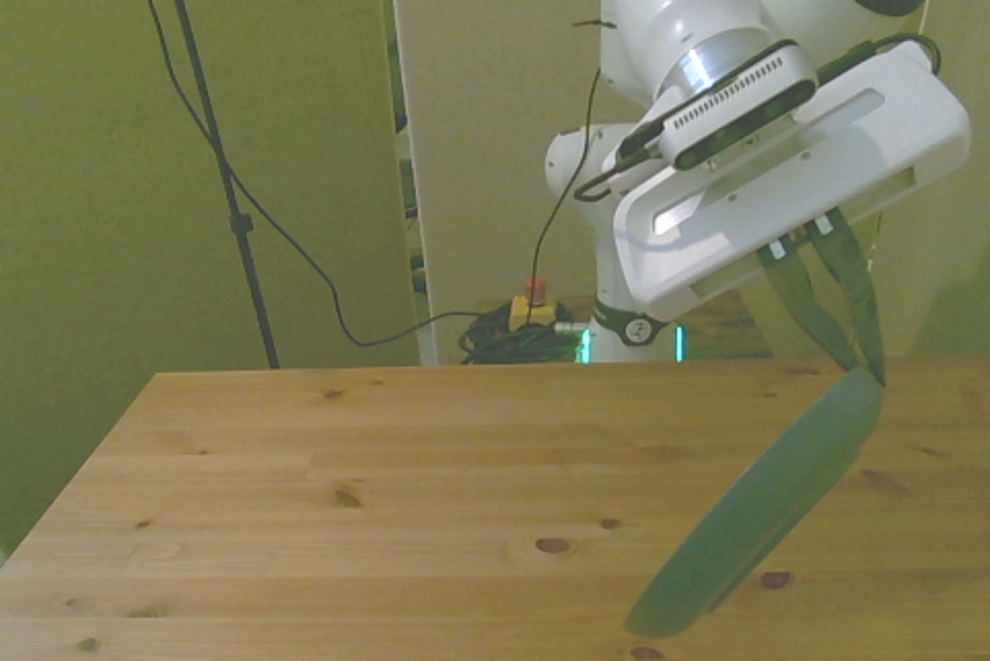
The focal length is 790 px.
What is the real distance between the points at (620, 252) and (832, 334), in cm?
13.6
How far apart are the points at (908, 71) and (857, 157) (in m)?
0.053
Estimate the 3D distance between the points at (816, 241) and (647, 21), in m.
0.185
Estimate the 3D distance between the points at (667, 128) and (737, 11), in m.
0.085
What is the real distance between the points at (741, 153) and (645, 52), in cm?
10.1
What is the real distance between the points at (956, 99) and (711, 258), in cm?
14.3
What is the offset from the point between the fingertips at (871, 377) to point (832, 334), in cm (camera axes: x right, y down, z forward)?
-1.8, -2.3, 0.5
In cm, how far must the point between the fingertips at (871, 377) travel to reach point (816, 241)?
8.2
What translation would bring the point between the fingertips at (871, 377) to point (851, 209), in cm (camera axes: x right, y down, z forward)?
0.6, -9.9, 4.0
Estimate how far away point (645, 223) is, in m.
0.487
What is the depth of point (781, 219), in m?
0.442
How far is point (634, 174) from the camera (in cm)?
48.4
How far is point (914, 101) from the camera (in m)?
0.419
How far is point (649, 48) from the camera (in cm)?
50.1
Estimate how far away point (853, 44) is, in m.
0.503
